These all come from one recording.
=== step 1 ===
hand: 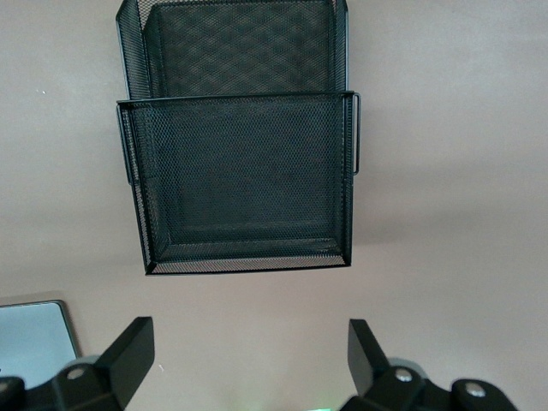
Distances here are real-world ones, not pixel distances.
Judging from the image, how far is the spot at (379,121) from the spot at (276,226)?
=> Roughly 22.5 centimetres.
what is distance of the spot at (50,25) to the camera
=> Roughly 45.6 centimetres.
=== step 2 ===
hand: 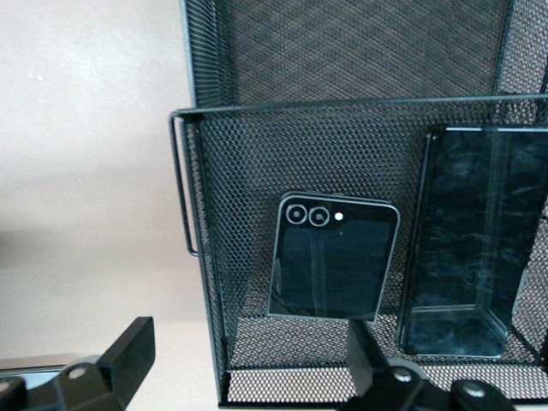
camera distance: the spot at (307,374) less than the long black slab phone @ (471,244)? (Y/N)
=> N.
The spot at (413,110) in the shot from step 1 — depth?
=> Roughly 49.5 centimetres.
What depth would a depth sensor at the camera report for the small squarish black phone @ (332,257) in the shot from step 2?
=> Roughly 21.2 centimetres.
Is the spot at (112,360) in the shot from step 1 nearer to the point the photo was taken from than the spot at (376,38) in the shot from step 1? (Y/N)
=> Y.
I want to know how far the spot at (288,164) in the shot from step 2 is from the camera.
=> Roughly 20.2 centimetres.
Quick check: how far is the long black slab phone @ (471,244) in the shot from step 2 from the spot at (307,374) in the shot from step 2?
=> Roughly 14.5 centimetres.
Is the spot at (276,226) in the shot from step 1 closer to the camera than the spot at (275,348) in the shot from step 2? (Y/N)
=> N.
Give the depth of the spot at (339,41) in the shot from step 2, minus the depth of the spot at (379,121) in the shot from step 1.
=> -21.0 centimetres.
